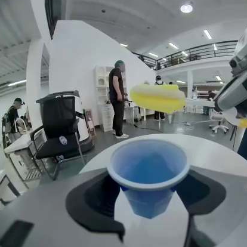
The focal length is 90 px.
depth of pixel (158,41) about 4.50 metres
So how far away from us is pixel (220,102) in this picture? about 0.09 metres
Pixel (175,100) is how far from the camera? about 0.12 metres
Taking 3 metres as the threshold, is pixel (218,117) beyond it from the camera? nope
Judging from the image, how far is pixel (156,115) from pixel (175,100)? about 3.13 metres
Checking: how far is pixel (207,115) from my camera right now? about 2.94 metres
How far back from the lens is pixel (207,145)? about 0.24 metres
